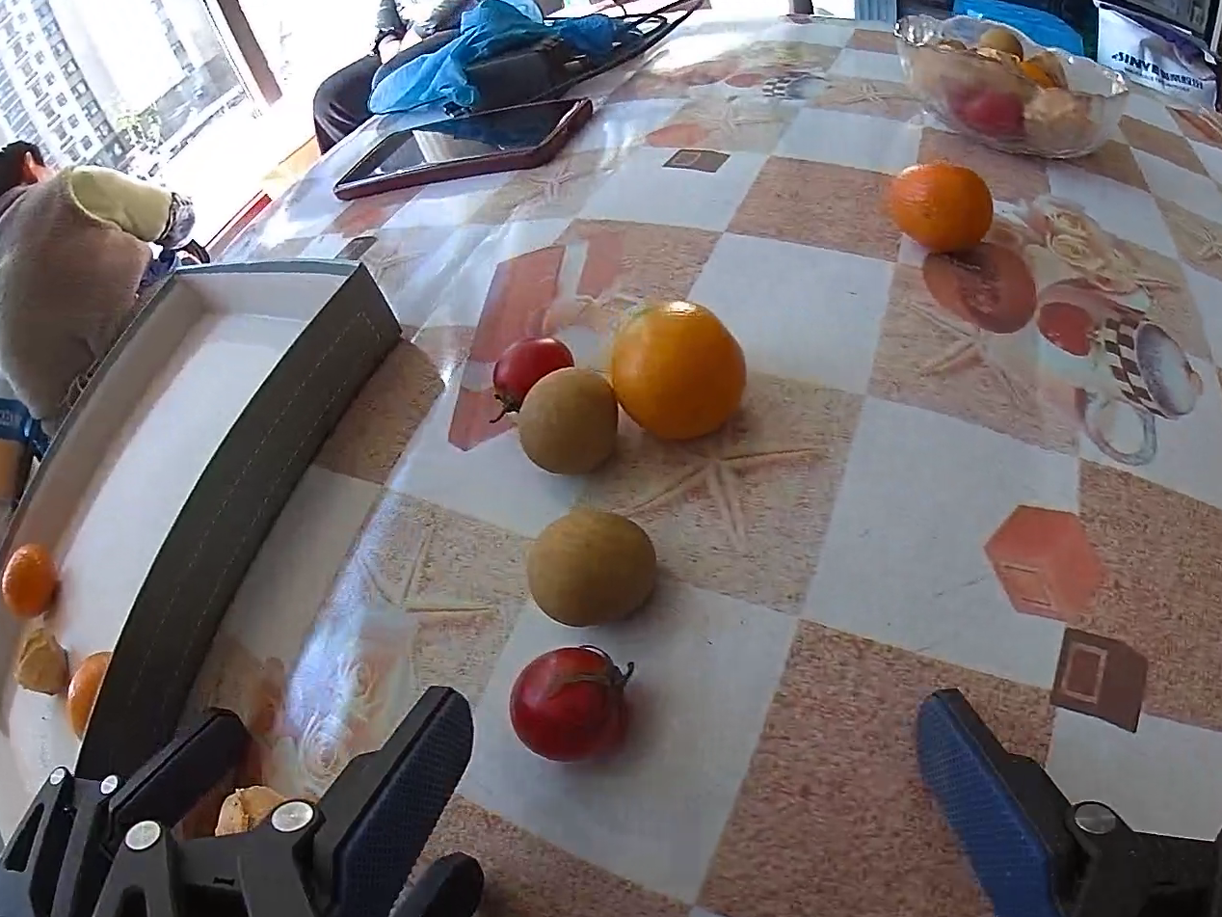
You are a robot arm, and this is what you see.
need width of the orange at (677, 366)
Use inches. Around 1.3 inches
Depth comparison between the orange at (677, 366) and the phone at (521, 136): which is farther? The phone
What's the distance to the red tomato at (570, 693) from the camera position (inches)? Around 4.2 inches
